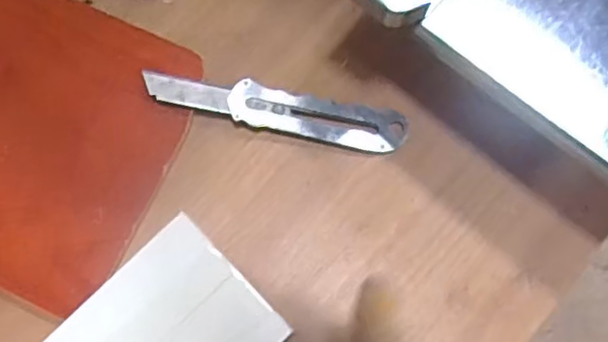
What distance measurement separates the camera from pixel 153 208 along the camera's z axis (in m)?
0.43

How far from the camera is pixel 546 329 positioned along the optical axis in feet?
4.17

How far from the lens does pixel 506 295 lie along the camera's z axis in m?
0.44

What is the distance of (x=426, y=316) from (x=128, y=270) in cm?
20.2

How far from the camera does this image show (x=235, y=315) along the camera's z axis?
1.018 ft

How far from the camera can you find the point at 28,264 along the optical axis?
417 mm

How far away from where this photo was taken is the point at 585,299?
1.26 metres

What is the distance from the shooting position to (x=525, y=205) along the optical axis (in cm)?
44.4

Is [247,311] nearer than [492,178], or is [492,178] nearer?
[247,311]

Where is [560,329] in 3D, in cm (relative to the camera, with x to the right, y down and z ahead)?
(47.1, 29.3, 126.3)

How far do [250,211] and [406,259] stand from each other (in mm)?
107

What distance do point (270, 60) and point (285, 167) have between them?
0.08 meters

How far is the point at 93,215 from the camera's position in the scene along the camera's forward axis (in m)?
0.43

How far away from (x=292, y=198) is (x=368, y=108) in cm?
8.0

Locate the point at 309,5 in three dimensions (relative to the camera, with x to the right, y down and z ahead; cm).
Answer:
(0.4, -12.0, 47.8)

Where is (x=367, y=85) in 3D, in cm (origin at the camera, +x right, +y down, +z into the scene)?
(4.3, -5.9, 46.4)

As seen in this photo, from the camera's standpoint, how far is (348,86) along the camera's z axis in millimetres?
464

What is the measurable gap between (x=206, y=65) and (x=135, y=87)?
53mm

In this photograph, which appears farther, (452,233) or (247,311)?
(452,233)

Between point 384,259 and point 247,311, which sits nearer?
point 247,311

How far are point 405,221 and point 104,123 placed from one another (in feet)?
0.69
